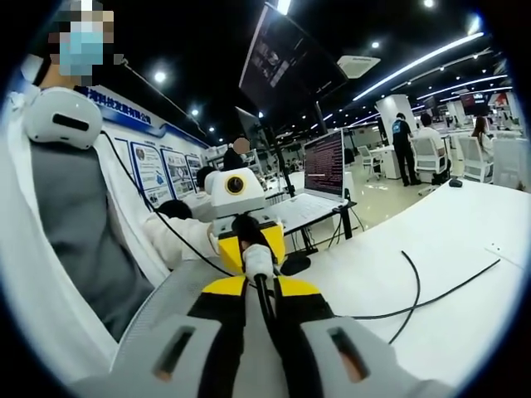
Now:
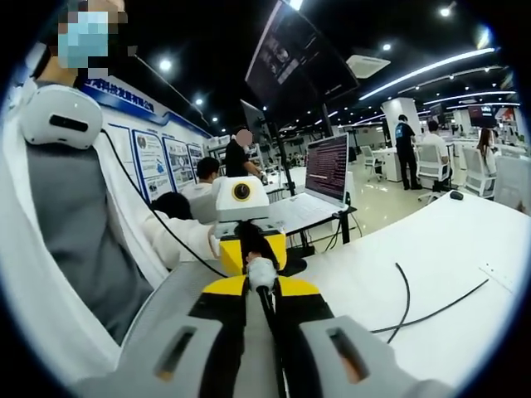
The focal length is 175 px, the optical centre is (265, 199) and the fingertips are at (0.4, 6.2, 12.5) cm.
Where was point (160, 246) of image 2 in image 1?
[161, 246]
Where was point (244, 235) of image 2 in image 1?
[241, 230]
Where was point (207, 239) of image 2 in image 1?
[207, 237]
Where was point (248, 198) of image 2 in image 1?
[242, 191]
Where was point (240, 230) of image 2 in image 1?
[237, 224]
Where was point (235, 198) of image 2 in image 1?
[229, 192]
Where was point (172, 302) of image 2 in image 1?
[172, 301]
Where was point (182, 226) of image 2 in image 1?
[183, 225]
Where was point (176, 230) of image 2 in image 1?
[177, 228]
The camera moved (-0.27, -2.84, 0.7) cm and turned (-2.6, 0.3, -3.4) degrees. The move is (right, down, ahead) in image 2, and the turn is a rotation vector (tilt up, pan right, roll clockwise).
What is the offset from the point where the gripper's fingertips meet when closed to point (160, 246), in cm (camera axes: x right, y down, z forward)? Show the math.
In image 1: (161, 246)
Lens distortion: too large to triangulate
Depth by eye: about 28.3 cm
Right of the camera: about -20.0 cm
Down from the camera: about 8.9 cm
From the fingertips = (right, down, depth) - fingertips = (-20.0, 8.9, 28.3) - (0.4, 6.2, 12.5) = (-20.4, 2.7, 15.8) cm
Between the fingers? no
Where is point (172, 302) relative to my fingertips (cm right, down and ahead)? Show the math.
In image 1: (172, 301)
Lens distortion: too large to triangulate
Depth by eye: about 20.9 cm
Right of the camera: about -14.4 cm
Down from the camera: about 15.9 cm
From the fingertips = (right, down, depth) - fingertips = (-14.4, 15.9, 20.9) - (0.4, 6.2, 12.5) = (-14.8, 9.7, 8.4) cm
Between the fingers? no
